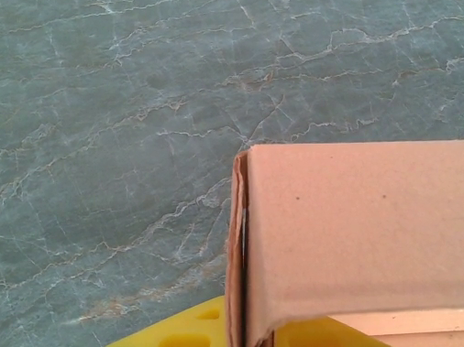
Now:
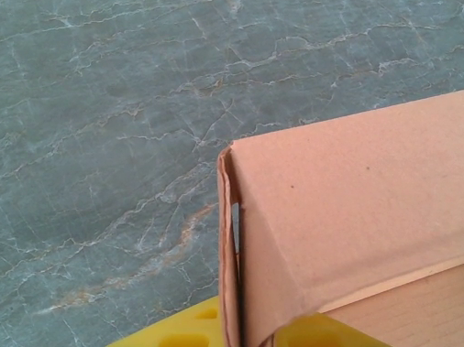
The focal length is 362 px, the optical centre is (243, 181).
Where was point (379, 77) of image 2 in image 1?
[446, 75]
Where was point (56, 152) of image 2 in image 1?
[91, 146]
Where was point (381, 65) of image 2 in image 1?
[448, 62]
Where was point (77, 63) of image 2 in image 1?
[117, 52]
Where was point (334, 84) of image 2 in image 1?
[396, 82]
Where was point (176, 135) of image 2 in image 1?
[221, 133]
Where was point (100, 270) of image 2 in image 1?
[134, 279]
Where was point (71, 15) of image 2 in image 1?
[113, 0]
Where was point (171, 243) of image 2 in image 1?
[212, 252]
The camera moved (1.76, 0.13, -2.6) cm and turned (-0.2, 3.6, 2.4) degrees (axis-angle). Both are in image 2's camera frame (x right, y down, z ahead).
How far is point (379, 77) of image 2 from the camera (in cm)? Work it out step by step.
Match in image 1: (446, 75)
Lens distortion: small
Corrected for the turn = (446, 75) rotated by (0.2, -3.6, -2.4) degrees = (413, 69)
Shift in x = 413 - 379 = 34 px
Pixels from centre = 413 - 243 = 170 px
Depth = (focal length · move right - pixels from centre · move ahead) / shift = (362 · 1.76 - 170 · (-2.6)) / 34 = (637.12 - (-442)) / 34 = 1079.12 / 34 = 31.7 cm
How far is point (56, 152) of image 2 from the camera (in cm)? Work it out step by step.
Match in image 1: (91, 146)
Lens distortion: small
Corrected for the turn = (91, 146) rotated by (0.2, -3.6, -2.4) degrees = (62, 151)
Shift in x = 62 - 56 = 6 px, too small to triangulate
Estimated depth ≈ 24.5 cm
